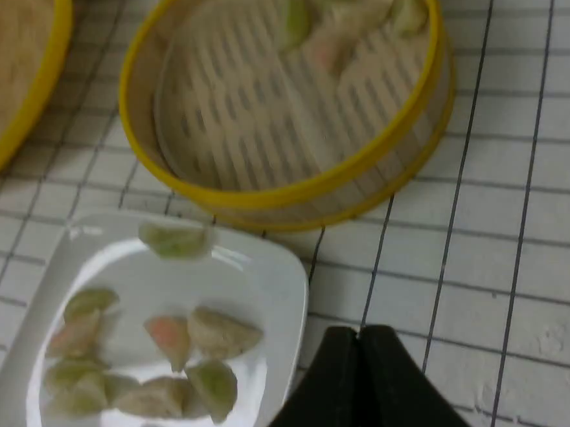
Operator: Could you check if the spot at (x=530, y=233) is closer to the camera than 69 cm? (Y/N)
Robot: Y
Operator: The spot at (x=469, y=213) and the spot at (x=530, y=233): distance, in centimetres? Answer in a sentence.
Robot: As the crow flies, the spot at (x=469, y=213) to the spot at (x=530, y=233) is 4.3 cm.
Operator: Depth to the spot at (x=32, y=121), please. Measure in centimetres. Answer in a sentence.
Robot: Along the camera's viewing axis, the spot at (x=32, y=121) is 51.9 cm out.
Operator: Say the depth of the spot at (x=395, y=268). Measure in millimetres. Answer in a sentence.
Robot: In camera coordinates, the spot at (x=395, y=268) has a depth of 407 mm.
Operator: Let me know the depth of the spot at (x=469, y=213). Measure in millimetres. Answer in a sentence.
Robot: The z-distance from the camera to the spot at (x=469, y=213) is 402 mm.
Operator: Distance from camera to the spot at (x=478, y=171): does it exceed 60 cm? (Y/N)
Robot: N
